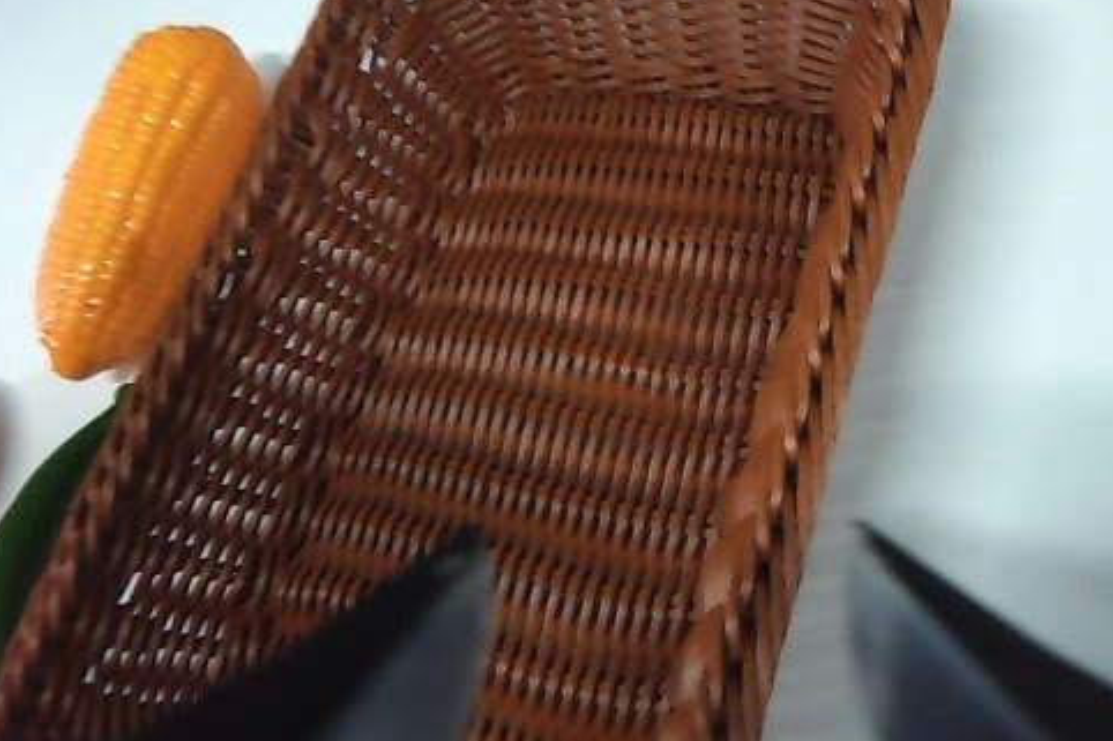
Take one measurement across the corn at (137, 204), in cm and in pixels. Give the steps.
Physical size ≈ 13.3 cm
Edges: (58, 372), (219, 32)
Size in the image = √((219 - 58)² + (372 - 32)²) = 376 px
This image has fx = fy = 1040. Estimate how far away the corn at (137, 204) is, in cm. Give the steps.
Depth = focal length · physical size / size in the image = 1040 · 13.3 / 376 = 36.8 cm
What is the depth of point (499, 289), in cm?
33.8
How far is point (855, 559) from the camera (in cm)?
28.3
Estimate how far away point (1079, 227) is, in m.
0.300
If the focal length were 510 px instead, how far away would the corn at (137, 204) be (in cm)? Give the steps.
Depth = focal length · physical size / size in the image = 510 · 13.3 / 376 = 18.0 cm
